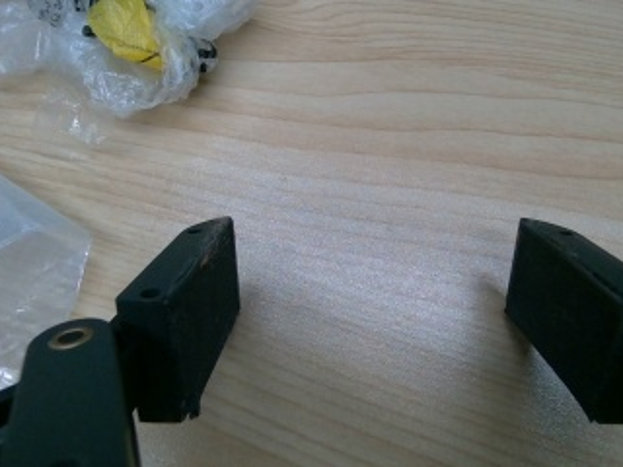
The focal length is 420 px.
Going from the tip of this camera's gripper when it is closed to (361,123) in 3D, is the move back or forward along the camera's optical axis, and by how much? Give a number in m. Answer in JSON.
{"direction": "forward", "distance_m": 0.022}

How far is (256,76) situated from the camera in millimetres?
144

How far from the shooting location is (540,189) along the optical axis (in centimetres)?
11.9

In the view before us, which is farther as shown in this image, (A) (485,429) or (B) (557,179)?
(B) (557,179)

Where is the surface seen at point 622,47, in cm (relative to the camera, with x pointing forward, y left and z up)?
(14.5, -11.3, 6.8)

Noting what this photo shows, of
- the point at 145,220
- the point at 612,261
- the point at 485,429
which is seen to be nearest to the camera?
the point at 612,261

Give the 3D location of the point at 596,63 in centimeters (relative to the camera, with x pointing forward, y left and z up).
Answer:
(14.2, -10.1, 6.0)

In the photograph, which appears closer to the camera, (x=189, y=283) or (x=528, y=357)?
(x=189, y=283)

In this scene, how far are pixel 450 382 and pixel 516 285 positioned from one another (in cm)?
2.7

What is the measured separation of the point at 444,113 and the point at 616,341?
3.61 inches

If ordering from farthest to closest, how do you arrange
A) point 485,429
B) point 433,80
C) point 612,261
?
point 433,80 → point 485,429 → point 612,261

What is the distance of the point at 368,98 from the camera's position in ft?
0.453

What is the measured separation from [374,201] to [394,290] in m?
0.027

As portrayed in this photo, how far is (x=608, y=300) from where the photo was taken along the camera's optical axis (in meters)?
0.061

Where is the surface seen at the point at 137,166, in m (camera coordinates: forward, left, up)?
(0.129, 0.051, 0.020)

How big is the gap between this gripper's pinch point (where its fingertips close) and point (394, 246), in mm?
7

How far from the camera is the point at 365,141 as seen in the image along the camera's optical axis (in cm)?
13.0

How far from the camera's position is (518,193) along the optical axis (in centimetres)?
11.8

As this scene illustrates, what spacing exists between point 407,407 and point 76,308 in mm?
84

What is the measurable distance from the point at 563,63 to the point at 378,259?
0.337 ft

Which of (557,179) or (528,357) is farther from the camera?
(557,179)

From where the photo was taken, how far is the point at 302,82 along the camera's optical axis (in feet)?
0.467

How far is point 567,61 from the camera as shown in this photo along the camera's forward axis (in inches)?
5.63

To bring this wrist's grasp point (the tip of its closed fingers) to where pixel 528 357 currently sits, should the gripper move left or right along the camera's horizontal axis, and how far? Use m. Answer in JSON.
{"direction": "right", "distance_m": 0.035}

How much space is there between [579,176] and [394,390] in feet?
0.276

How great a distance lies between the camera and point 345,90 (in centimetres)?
14.0

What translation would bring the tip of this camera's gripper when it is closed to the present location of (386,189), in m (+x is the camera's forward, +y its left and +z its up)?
(0.009, -0.005, 0.019)
